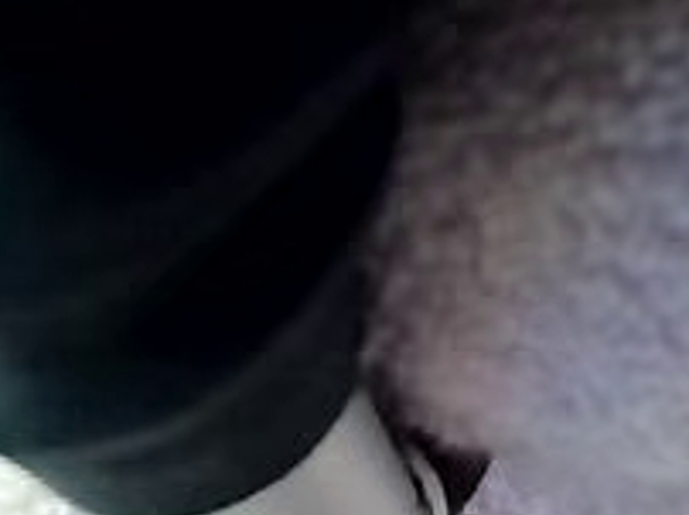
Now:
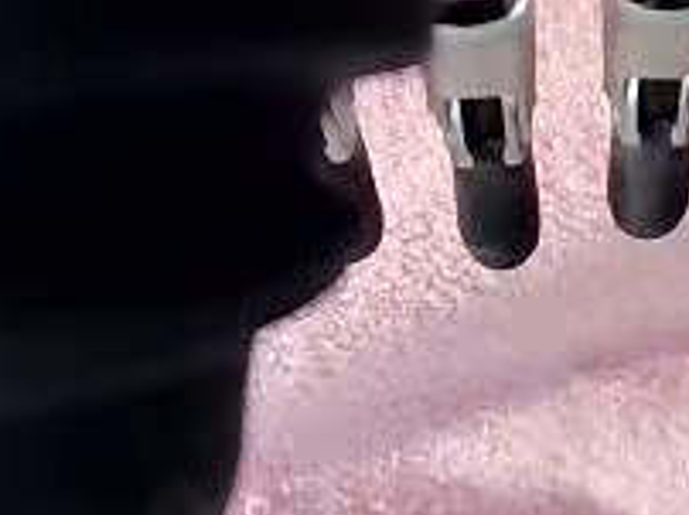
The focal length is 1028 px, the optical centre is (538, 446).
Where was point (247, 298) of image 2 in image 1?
on the gripper
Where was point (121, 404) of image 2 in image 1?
on the gripper
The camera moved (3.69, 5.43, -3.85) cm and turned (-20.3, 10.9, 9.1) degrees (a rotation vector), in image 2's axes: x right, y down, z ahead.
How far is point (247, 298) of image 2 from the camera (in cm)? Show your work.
Match in image 1: it moves with the camera, so can't triangulate
Depth by eye ~ 7.0 cm
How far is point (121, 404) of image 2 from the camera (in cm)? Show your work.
Match in image 1: it moves with the camera, so can't triangulate
Depth by eye ~ 6.9 cm
